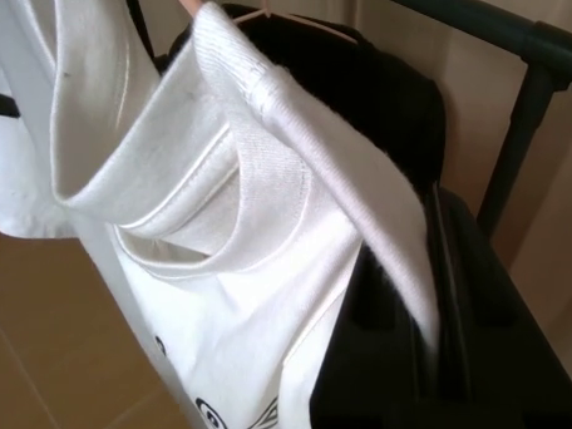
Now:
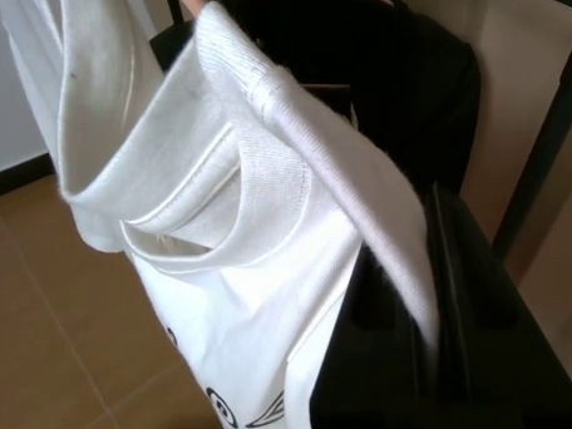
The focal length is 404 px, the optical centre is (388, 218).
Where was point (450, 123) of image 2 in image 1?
[418, 153]
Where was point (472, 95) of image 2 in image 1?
[438, 126]
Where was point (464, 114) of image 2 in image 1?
[431, 144]
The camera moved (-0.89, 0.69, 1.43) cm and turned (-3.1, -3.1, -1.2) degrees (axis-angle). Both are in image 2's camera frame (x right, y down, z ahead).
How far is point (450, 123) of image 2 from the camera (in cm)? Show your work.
Match in image 1: (418, 153)
Lens distortion: small
Without the rotation = (418, 153) rotated by (3.1, 3.1, 1.2) degrees = (442, 131)
Disparity in x = 442 - 450 = -8 px, too small to triangulate
Depth by eye: about 54.1 cm
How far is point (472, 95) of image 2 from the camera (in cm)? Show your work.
Match in image 1: (438, 126)
Lens distortion: small
Without the rotation = (438, 126) rotated by (3.1, 3.1, 1.2) degrees = (463, 103)
Disparity in x = 463 - 472 = -9 px, too small to triangulate
Depth by eye: about 52.6 cm
